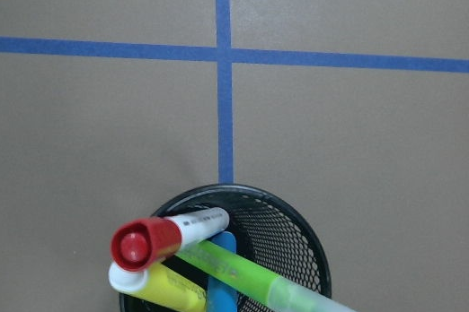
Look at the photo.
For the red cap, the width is 1.4 cm.
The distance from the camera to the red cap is 13.5 cm.
